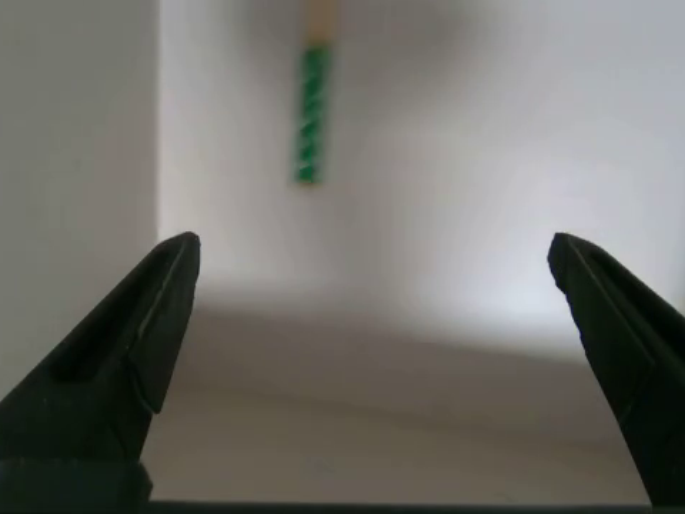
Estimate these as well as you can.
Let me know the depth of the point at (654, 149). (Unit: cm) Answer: 25.2
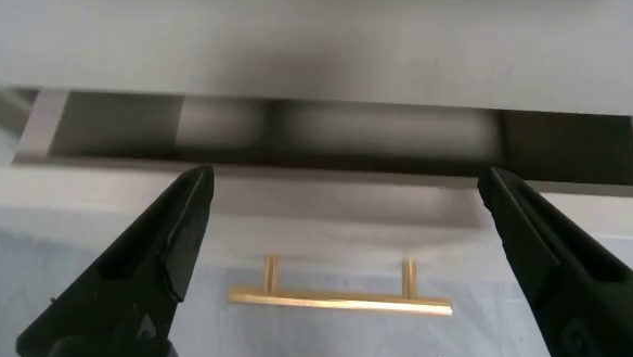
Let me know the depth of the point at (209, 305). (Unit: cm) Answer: 65.4
